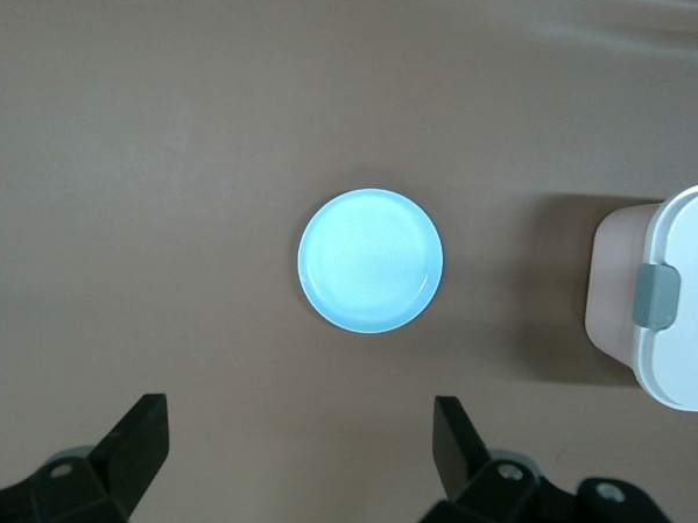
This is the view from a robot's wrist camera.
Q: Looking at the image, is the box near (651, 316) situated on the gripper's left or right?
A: right
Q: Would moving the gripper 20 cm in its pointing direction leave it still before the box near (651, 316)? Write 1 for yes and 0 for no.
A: 1
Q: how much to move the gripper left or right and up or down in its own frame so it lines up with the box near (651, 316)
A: right: 33.7 cm / down: 2.9 cm
